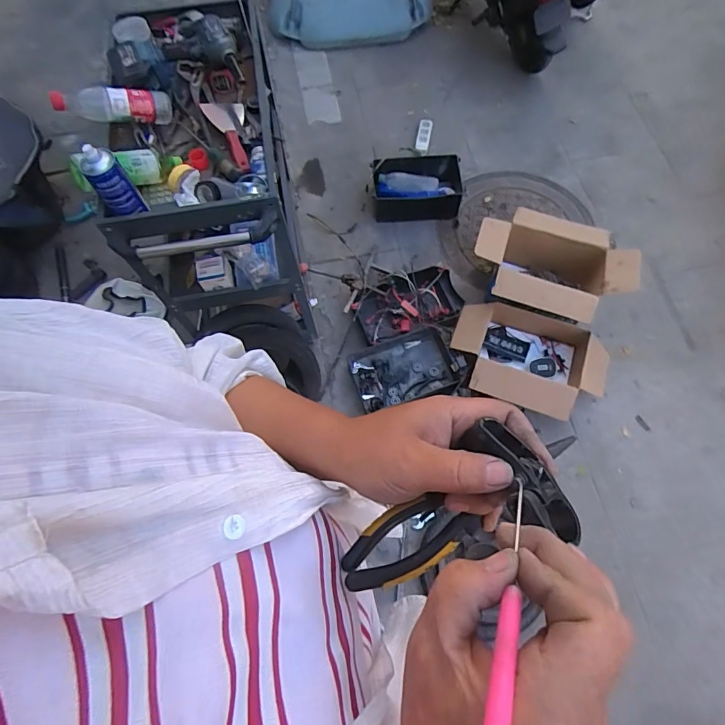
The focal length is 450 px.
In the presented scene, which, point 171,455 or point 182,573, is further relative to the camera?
point 171,455

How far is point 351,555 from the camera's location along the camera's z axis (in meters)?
0.307

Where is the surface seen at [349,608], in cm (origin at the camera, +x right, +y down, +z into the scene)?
(-0.8, 16.0, 29.4)

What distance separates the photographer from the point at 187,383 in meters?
0.289

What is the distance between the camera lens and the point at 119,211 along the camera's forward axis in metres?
0.877

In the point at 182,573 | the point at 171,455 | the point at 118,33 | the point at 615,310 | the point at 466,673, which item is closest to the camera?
the point at 466,673

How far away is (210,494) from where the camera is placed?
0.235 meters

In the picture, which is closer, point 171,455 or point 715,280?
point 171,455

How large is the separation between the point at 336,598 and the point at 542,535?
0.142 meters

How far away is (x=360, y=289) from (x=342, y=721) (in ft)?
4.465

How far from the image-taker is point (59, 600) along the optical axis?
0.534 feet

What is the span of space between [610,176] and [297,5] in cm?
162.4

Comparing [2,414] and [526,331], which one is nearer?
[2,414]

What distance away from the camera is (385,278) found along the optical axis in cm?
160.8

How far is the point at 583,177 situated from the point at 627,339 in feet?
2.524

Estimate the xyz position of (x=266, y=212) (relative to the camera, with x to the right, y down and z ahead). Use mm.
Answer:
(-193, -303, 911)

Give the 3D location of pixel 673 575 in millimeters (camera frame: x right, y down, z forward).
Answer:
(869, 596, 1264)

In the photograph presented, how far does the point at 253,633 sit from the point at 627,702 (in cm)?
149.9

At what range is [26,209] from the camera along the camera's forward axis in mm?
1579

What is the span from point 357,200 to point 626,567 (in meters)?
1.531

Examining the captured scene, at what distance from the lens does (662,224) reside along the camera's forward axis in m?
1.823

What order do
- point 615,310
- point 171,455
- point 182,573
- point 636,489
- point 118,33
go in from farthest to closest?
point 615,310 → point 636,489 → point 118,33 → point 171,455 → point 182,573

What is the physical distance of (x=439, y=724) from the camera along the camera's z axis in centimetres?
18.2
